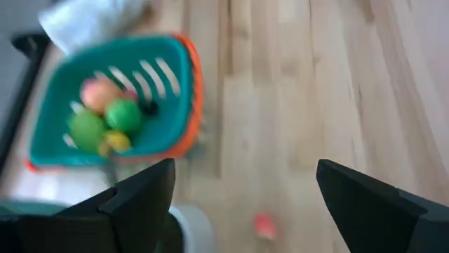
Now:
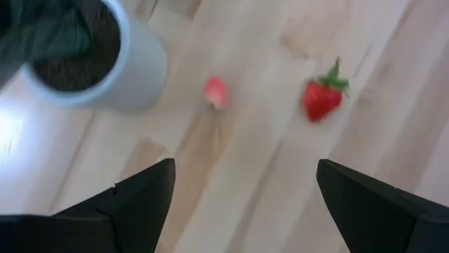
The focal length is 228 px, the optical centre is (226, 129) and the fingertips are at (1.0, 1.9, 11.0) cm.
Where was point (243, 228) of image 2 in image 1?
out of view
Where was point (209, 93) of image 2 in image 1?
[260, 229]
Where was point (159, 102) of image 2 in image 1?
[216, 245]
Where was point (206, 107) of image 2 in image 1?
[263, 241]
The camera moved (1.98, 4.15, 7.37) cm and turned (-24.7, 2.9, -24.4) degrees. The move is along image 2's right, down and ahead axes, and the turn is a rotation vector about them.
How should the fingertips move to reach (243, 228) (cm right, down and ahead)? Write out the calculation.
Same point in image 1: out of view, so can't triangulate
Depth by eye: about 22.1 cm
Right of the camera = (x - centre x) * depth / focal length = (243 - 226) * 22.1 / 228 = 1.6 cm
Down from the camera = (y - centre y) * depth / focal length = (228 - 129) * 22.1 / 228 = 9.6 cm
From the fingertips = (right, down, depth) - fingertips = (1.6, 9.6, 22.1) - (1.0, 1.9, 11.0) = (0.6, 7.7, 11.1) cm
Between the fingers? no
